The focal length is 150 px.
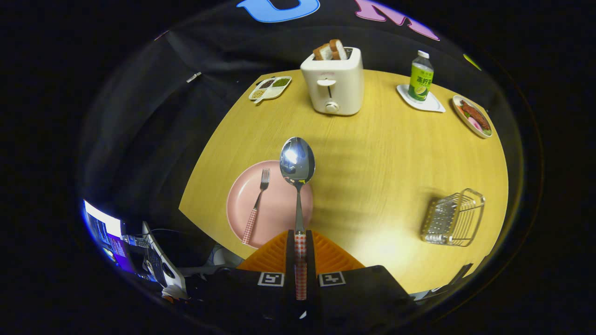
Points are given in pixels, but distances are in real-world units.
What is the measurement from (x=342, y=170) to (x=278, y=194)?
0.144m

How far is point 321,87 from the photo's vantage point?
11.19 inches

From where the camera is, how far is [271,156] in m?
0.374

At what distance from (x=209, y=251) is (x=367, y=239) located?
1.140 m

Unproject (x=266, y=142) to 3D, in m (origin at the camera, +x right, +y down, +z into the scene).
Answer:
(-0.097, -0.099, 0.402)

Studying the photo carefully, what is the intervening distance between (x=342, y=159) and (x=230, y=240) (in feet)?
1.110

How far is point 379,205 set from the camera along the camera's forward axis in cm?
24.8

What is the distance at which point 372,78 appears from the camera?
16.59 inches

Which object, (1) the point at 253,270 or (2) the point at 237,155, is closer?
(1) the point at 253,270

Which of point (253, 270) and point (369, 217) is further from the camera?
point (369, 217)

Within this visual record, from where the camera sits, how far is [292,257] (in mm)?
92

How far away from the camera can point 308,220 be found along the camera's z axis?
0.265 meters

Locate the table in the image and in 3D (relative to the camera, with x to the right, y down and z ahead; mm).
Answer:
(372,153), at (148, -50, 297)

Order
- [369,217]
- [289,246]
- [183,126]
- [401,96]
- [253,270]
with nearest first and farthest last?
[253,270]
[289,246]
[369,217]
[401,96]
[183,126]

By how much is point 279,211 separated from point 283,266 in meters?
0.220

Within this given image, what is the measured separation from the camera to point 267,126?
1.417ft

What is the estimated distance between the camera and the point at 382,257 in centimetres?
20.3

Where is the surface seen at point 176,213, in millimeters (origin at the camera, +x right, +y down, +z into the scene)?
(-771, 278, 665)
